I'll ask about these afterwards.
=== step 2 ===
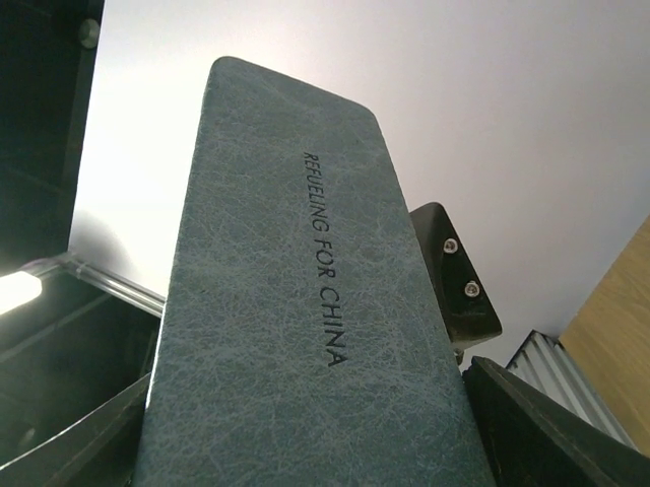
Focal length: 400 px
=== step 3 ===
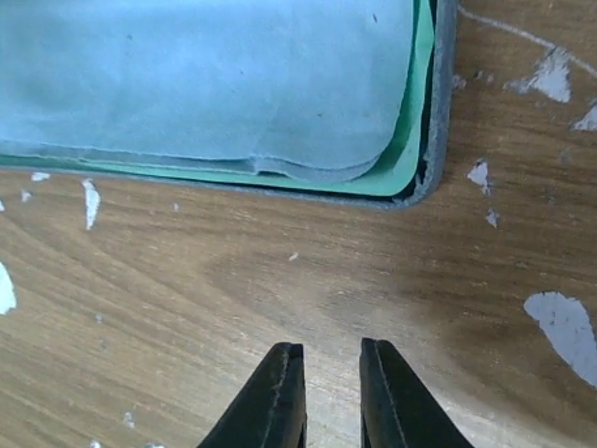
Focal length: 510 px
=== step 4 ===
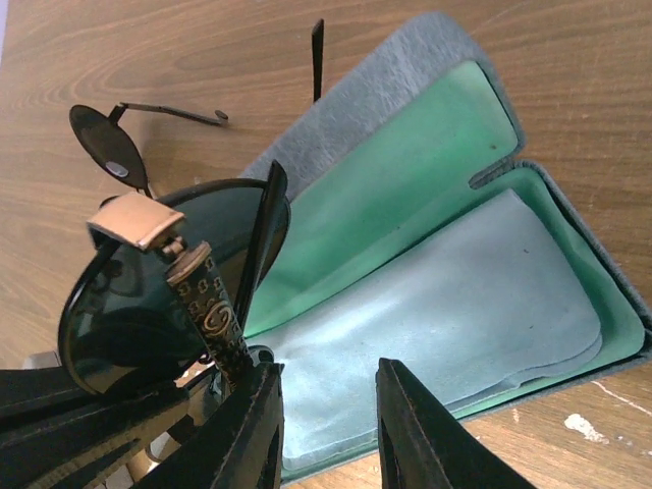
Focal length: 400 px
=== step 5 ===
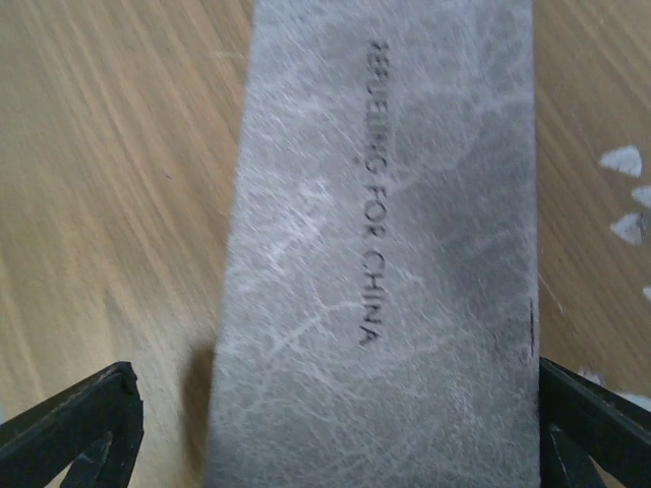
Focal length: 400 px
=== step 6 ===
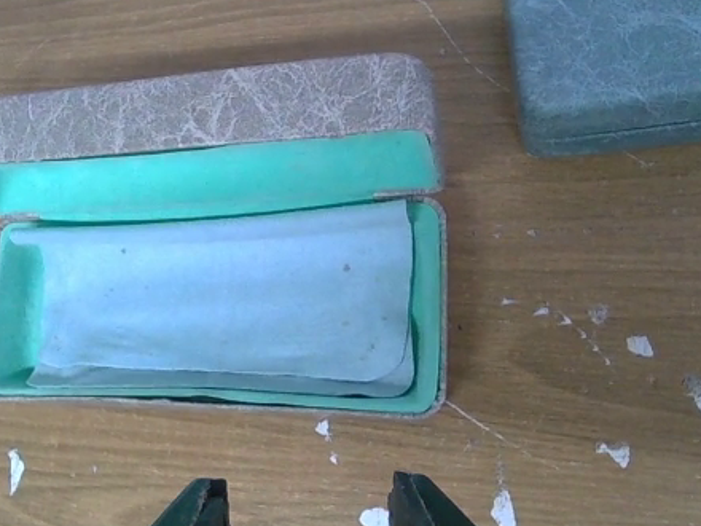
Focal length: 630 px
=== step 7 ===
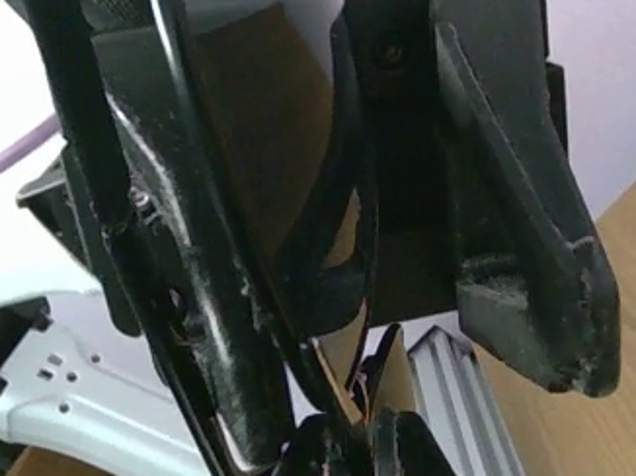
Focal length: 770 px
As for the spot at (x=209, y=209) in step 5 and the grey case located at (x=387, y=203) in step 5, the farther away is the spot at (x=209, y=209) in step 5.
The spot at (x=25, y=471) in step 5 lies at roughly 6.3 cm from the camera.
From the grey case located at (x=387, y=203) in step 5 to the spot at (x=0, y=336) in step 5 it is 12.1 cm.
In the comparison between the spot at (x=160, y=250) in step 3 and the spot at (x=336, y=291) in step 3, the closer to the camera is the spot at (x=336, y=291) in step 3.
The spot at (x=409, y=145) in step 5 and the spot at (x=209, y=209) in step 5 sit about 6.5 cm from each other.
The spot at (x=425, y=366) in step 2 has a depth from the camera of 8.6 cm.
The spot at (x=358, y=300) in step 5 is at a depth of 8.2 cm.
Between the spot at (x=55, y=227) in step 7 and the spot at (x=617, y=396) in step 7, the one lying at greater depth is the spot at (x=617, y=396) in step 7.
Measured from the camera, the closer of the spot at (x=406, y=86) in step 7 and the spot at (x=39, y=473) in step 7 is the spot at (x=406, y=86) in step 7.
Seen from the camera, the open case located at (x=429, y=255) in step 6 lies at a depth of 19.2 cm.
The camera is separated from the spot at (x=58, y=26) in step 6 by 25.8 cm.
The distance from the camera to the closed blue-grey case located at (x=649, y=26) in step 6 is 16.9 cm.
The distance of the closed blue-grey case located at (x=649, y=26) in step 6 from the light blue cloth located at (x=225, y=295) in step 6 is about 14.6 cm.
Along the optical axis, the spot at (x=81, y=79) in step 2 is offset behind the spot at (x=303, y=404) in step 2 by 182.9 cm.
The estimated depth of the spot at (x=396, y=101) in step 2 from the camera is 64.1 cm.
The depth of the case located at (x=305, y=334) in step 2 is 8.1 cm.
